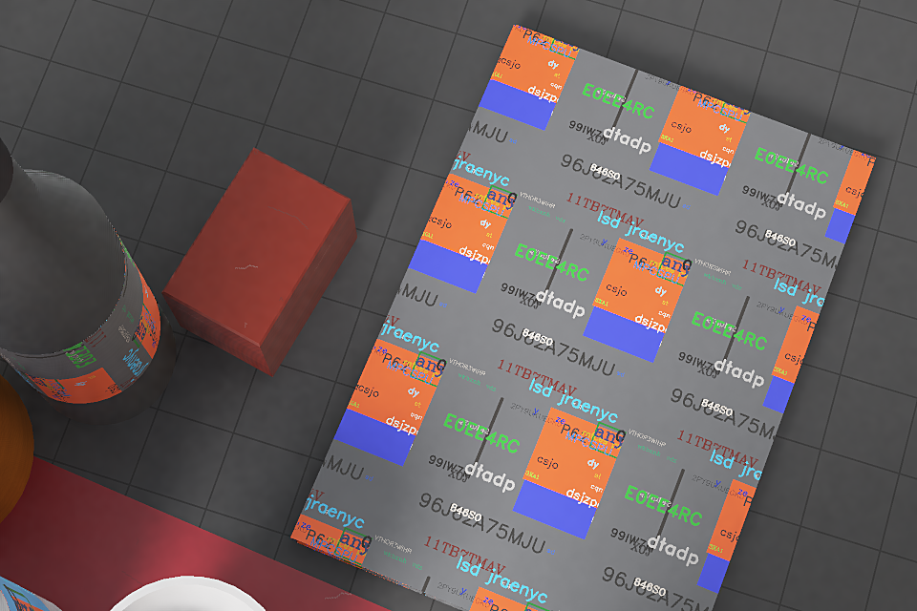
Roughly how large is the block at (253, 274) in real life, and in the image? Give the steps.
Real size ≈ 8.0 cm
Endpoints: (212, 343), (311, 179)
Size in the image = √((311 - 212)² + (343 - 179)²) = 192 px
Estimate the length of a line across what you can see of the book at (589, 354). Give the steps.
Real size ≈ 16.5 cm
Endpoints: (400, 284), (778, 425)
Size in the image = √((778 - 400)² + (425 - 284)²) = 403 px
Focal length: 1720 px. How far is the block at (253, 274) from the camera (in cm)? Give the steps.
Depth = focal length · real size / size in the image = 1720 · 8.0 / 192 = 71.7 cm
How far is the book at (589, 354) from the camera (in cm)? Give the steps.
Depth = focal length · real size / size in the image = 1720 · 16.5 / 403 = 70.4 cm
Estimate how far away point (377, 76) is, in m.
0.753
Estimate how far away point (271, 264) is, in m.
0.676
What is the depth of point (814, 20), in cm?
76.1
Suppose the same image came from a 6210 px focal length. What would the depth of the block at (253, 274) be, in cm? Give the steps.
Depth = focal length · real size / size in the image = 6210 · 8.0 / 192 = 258.8 cm
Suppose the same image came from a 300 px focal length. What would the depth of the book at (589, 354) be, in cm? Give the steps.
Depth = focal length · real size / size in the image = 300 · 16.5 / 403 = 12.3 cm
